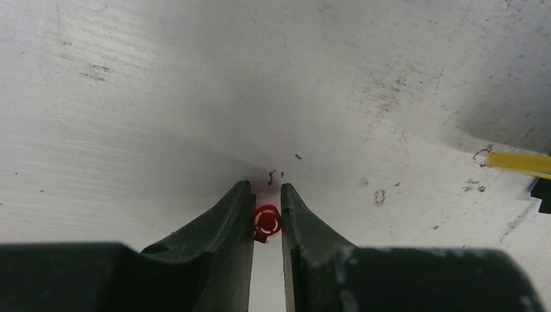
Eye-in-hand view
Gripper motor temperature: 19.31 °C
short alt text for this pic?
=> Gripper jaws over a scuffed pale surface
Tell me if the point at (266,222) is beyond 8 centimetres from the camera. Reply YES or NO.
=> YES
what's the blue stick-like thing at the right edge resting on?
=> The stick-like thing at the right edge is yellow, not blue, and it's over a pale, scuffed surface.
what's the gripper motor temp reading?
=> The gripper motor temperature reads 19.31 °C.
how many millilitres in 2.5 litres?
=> 2.5 litres is 2500 millilitres.
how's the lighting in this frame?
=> It's fairly dim and uneven, with soft shadows around the gripper and darker corners.
